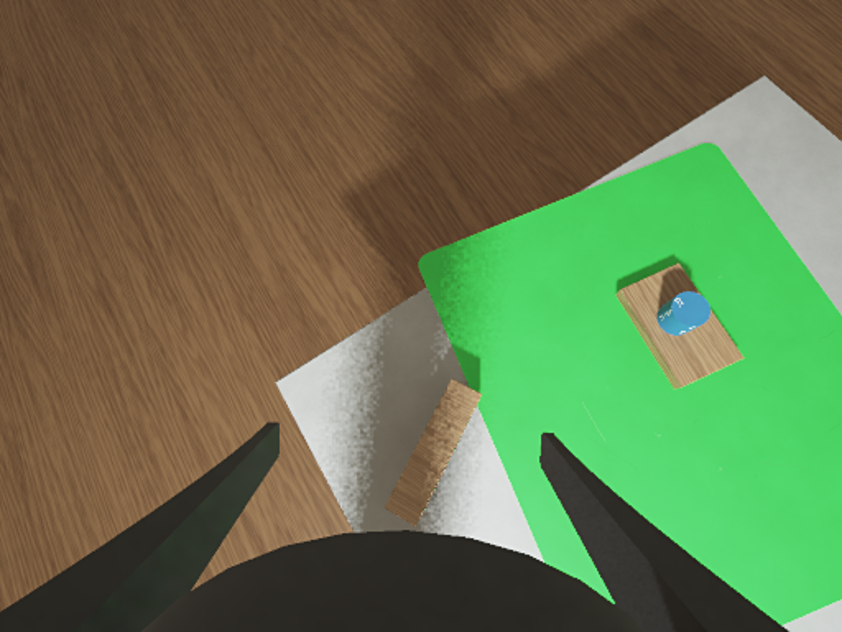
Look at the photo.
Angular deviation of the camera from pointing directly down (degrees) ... 17
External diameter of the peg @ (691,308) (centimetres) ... 4
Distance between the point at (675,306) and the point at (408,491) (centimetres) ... 32
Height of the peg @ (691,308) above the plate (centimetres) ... 4
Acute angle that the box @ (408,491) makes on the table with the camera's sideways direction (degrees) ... 61
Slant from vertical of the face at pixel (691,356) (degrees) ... 90
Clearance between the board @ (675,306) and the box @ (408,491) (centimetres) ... 19
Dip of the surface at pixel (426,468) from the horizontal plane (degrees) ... 0
